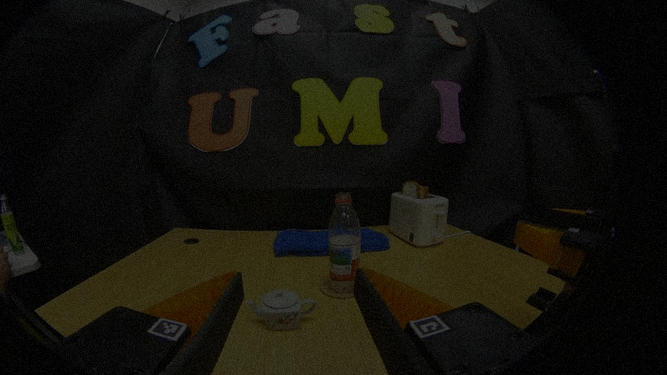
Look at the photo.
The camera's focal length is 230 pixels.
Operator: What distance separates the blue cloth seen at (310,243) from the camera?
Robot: 570 millimetres
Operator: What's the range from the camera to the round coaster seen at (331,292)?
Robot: 377 millimetres
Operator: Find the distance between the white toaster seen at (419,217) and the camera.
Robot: 571 millimetres
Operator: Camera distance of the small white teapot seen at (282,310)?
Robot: 245 millimetres
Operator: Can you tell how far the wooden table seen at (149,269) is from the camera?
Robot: 342 millimetres
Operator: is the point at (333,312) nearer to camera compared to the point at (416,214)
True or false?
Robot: True
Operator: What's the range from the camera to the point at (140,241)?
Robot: 598 millimetres
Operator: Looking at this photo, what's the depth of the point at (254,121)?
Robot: 710 millimetres
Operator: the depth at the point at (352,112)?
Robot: 731 millimetres
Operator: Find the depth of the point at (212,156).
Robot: 692 millimetres
